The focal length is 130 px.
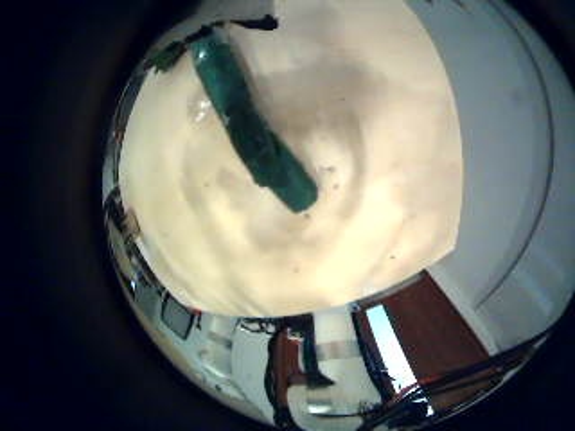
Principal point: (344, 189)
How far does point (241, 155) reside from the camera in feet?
0.310

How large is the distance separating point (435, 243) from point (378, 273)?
0.422 ft

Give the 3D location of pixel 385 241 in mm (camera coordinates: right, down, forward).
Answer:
(59, 77, 188)

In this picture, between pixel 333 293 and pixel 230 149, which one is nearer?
pixel 230 149

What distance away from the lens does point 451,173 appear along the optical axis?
0.174 m

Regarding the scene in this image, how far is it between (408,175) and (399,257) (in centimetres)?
14.8

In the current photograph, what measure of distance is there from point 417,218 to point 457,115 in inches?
6.58

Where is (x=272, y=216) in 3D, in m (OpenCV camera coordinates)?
(-0.086, 0.031, 0.145)

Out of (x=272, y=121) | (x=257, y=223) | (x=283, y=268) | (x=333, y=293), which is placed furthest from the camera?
(x=333, y=293)

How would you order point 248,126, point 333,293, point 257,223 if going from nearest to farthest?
point 248,126, point 257,223, point 333,293

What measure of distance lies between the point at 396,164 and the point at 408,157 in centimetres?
1.9

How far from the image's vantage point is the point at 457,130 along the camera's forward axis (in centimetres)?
15.2

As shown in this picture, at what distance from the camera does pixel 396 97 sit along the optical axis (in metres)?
0.123

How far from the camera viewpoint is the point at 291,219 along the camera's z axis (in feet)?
0.478

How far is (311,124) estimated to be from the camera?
0.118 m

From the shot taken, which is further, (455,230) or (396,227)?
(455,230)

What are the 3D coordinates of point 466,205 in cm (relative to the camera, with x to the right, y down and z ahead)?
(23.5, 3.1, 20.4)

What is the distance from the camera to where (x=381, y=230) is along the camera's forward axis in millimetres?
178

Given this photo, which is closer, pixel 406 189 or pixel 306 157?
pixel 306 157

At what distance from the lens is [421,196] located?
174 mm

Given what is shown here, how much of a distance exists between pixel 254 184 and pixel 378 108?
156 mm

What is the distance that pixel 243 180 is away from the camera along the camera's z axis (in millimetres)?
126

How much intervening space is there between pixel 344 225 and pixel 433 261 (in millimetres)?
254
